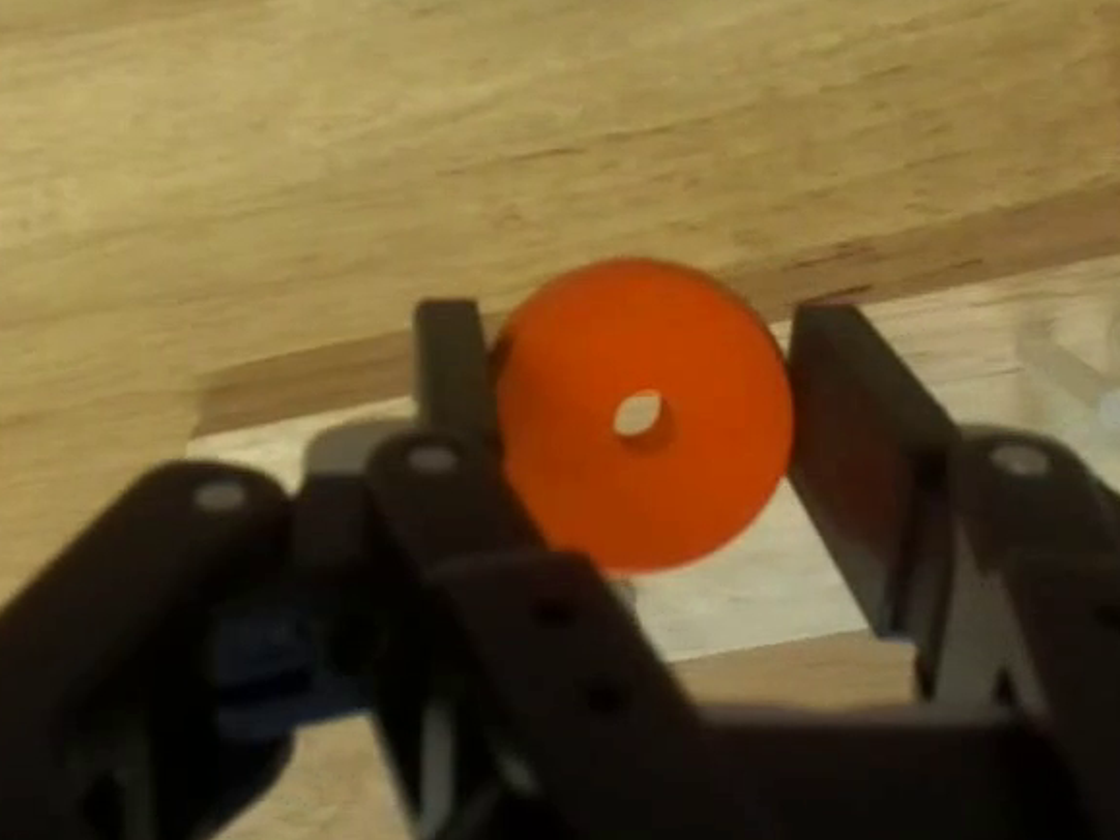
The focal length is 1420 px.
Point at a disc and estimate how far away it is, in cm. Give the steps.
Location: (652, 500)
Endpoints: (630, 259), (658, 569)
Size in the image = √((658 − 630)² + (569 − 259)²) = 311 px
True size ≈ 3.6 cm
Depth = focal length × true size / size in the image = 1420 × 3.6 / 311 = 16.4 cm
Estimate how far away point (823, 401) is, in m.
0.156
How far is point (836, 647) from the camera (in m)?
0.248
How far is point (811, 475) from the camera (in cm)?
16.0
